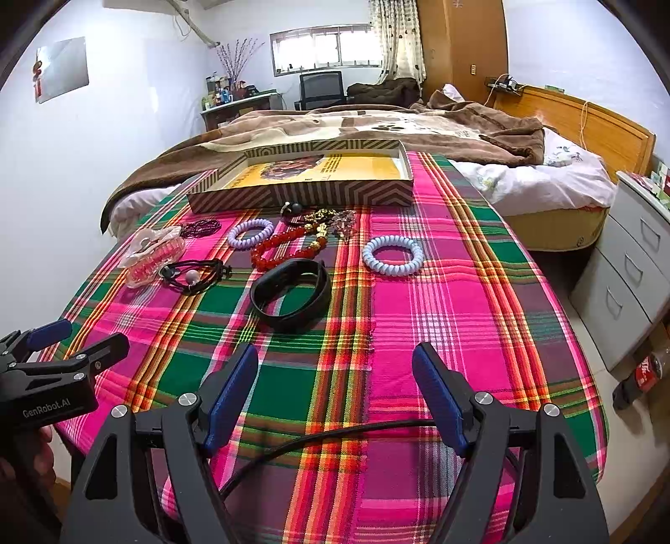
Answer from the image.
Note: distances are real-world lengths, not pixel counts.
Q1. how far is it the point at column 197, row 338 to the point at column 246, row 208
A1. around 8.6 inches

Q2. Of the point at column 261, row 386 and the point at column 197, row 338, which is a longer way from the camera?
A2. the point at column 197, row 338

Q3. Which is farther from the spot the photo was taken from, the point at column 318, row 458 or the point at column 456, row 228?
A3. the point at column 456, row 228

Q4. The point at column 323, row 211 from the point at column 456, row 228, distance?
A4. around 6.1 inches

